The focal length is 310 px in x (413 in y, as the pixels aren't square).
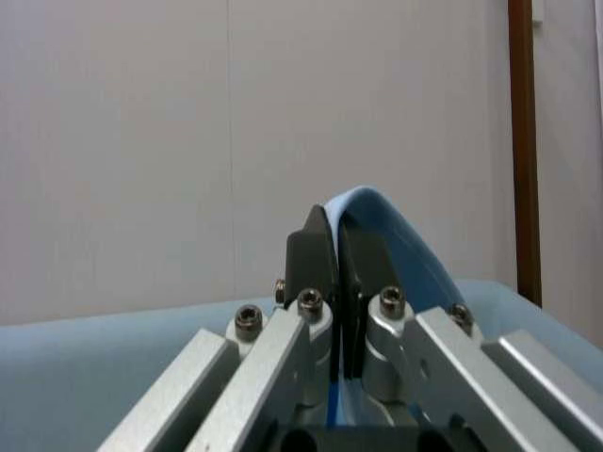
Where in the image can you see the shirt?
[400, 235]

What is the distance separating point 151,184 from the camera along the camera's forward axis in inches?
25.49

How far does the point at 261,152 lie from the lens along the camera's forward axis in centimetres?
70.6

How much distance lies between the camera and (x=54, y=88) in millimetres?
605

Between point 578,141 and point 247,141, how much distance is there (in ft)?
3.34

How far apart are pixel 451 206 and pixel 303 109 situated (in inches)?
17.76

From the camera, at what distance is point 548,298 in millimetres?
898

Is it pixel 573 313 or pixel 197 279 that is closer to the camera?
pixel 197 279

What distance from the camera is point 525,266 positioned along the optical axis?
2.870 ft

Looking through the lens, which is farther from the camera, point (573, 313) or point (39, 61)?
point (573, 313)

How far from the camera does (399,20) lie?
80.3cm

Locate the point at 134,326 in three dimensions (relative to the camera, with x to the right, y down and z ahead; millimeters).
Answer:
(-338, 151, 622)

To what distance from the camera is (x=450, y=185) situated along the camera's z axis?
832mm

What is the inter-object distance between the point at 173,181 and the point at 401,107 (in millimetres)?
582

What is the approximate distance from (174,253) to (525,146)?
0.95 metres

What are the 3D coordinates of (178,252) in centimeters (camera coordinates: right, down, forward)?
(-26.0, 4.0, 65.9)

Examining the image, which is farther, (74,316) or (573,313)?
(573,313)

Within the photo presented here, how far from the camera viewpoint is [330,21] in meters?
0.75
